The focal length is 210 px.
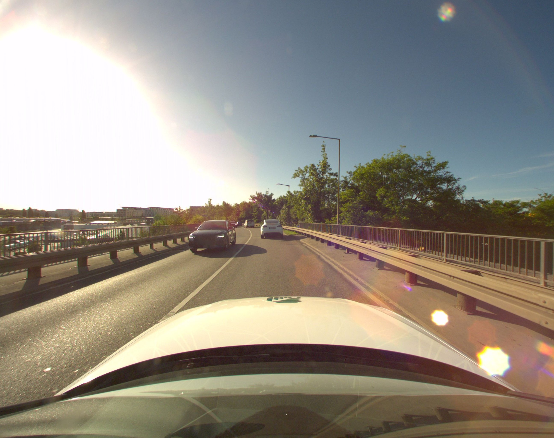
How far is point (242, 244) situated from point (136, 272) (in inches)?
276

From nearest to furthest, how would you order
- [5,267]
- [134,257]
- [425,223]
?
[5,267]
[134,257]
[425,223]

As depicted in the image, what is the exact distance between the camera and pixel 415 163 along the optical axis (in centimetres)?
1955

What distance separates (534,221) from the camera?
58.8 ft

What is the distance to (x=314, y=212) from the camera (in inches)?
1070

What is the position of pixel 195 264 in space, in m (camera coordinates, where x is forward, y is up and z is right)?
(7.24, -1.62, -3.00)

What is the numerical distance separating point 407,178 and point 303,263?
14149 millimetres

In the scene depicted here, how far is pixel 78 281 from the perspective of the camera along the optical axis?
5437 mm

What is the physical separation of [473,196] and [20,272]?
1032 inches

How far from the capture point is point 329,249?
9569 millimetres

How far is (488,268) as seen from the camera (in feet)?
19.1

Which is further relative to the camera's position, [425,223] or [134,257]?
[425,223]

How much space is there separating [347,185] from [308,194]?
4658 millimetres

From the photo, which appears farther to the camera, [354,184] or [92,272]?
[354,184]

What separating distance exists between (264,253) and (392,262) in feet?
18.8

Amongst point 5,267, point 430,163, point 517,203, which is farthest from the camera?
point 517,203

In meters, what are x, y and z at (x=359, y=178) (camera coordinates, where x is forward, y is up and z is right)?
(19.05, 3.58, 7.24)

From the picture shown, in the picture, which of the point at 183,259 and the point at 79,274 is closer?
the point at 79,274

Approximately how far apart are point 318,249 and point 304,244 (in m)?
2.46

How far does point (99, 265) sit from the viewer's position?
6.99 m

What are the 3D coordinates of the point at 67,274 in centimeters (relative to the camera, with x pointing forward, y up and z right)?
(581, -157, -600)

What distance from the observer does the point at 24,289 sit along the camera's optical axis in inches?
183

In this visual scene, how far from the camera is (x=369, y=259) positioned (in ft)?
22.8
